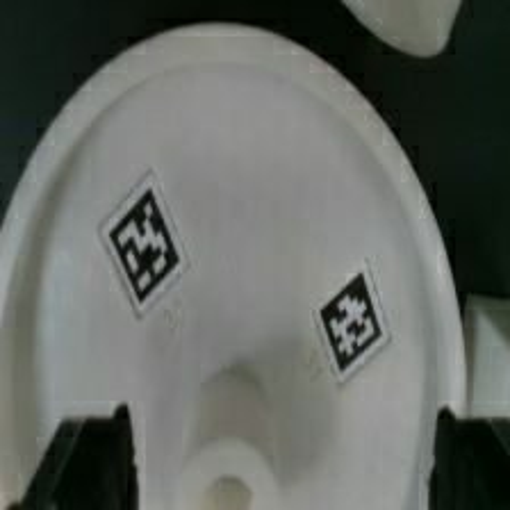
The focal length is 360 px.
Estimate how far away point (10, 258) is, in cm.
12.6
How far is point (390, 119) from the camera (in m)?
0.142
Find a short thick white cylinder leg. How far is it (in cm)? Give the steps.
Location: (231, 456)
Endpoints: (187, 441), (274, 441)
Apparent span = 274 - 187 = 87 px
Real span ≈ 3.3 cm
Distance from the camera = focal length · real span / apparent span = 360 · 3.3 / 87 = 13.7 cm
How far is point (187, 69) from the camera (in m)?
0.124
